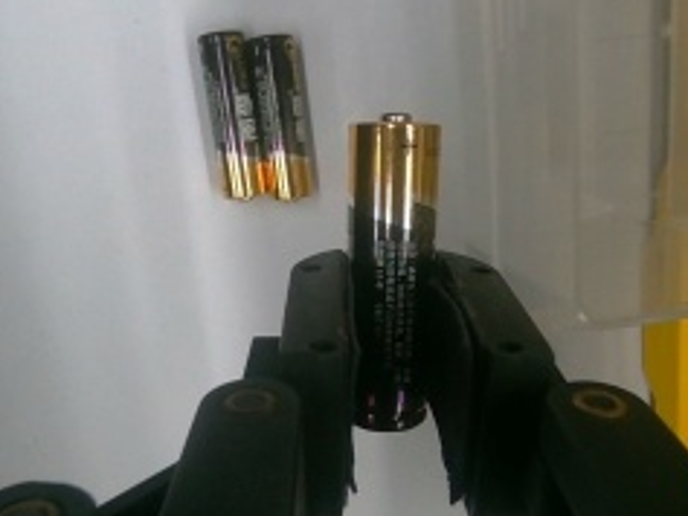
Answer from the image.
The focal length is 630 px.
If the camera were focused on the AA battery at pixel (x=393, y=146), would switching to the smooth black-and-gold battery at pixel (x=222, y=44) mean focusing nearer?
no
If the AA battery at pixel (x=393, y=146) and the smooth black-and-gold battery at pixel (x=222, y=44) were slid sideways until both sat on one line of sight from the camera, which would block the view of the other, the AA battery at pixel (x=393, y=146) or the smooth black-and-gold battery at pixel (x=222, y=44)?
the AA battery
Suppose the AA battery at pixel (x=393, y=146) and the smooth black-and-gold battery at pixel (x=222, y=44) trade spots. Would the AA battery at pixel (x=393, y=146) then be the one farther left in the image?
yes
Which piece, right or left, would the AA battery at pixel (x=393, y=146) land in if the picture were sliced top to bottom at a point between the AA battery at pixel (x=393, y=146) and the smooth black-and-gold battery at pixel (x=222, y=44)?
right
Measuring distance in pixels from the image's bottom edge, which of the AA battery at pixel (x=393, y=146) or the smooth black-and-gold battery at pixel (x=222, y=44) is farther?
the smooth black-and-gold battery
